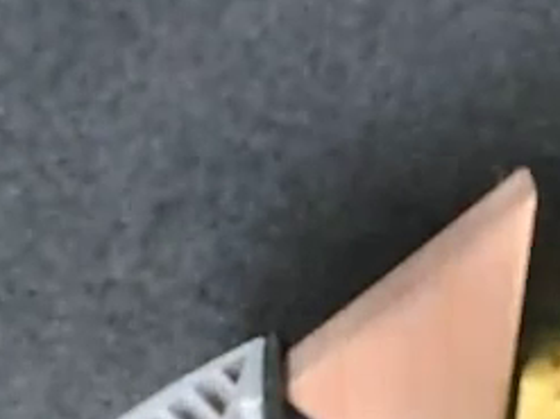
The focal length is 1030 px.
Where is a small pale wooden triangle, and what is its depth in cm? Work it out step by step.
Location: (440, 300)
Edge pixels: (307, 337), (513, 368)
Apparent size = sqrt((513 - 307)^2 + (368 - 337)^2) = 208 px
True size: about 2.2 cm
Distance = focal length * true size / apparent size = 1030 * 2.2 / 208 = 10.9 cm
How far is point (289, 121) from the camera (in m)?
0.10
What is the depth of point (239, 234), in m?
0.10
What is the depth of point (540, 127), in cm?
9.7
